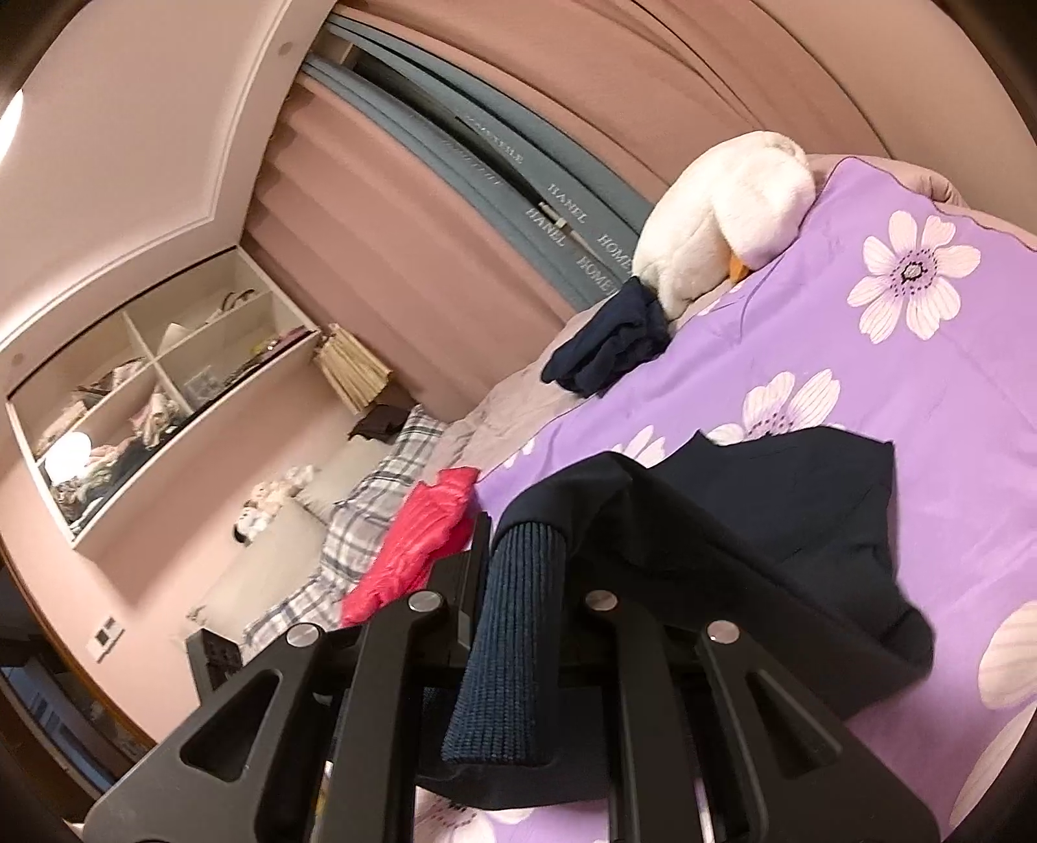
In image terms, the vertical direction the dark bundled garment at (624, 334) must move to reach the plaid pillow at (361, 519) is down.
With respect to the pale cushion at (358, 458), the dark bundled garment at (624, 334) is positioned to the right in the frame.
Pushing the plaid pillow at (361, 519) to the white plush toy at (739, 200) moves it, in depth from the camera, closer
